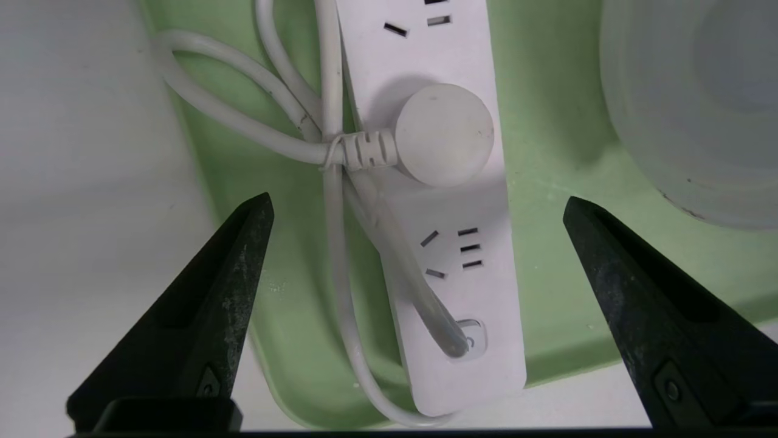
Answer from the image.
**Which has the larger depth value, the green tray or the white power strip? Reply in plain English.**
The farther one is the green tray.

